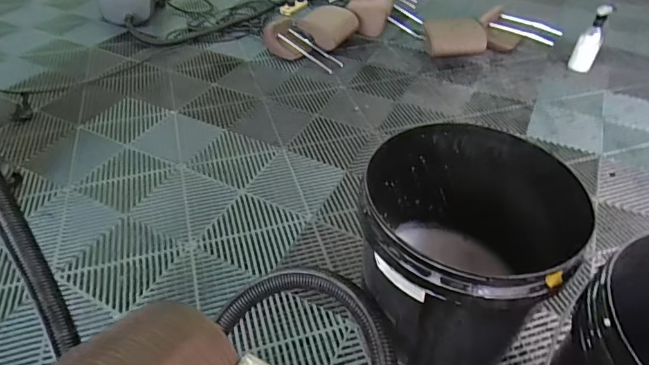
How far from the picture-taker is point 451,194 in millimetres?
810

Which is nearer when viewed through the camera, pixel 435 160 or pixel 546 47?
pixel 435 160

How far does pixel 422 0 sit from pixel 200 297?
1782 mm

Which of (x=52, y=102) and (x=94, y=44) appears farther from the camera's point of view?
(x=94, y=44)

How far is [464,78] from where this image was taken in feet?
4.975

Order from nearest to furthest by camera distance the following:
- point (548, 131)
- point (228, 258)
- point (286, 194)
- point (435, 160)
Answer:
1. point (435, 160)
2. point (228, 258)
3. point (286, 194)
4. point (548, 131)

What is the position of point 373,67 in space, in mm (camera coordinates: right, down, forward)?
(176, -416, 1586)

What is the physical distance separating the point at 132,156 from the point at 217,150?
9.10 inches

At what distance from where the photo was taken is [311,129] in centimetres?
130.4

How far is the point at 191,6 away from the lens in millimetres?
1958

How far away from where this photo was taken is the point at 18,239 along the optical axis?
0.702 m

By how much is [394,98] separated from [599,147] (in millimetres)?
600

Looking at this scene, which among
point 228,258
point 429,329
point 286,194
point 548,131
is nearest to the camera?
point 429,329

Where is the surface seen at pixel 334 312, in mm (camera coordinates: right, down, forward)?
(20, 252, 854)

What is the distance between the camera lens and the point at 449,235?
85.4 cm

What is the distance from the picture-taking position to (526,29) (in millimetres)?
1689

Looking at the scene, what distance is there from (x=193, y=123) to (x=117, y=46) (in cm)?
65.0

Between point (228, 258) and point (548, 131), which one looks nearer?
point (228, 258)

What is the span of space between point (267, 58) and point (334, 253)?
36.84 inches

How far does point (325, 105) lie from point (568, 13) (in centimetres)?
125.5

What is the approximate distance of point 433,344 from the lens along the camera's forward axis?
631 millimetres

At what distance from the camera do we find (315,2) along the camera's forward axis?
2023 millimetres

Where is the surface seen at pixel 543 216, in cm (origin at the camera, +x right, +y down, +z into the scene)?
(33.0, 5.2, 66.9)
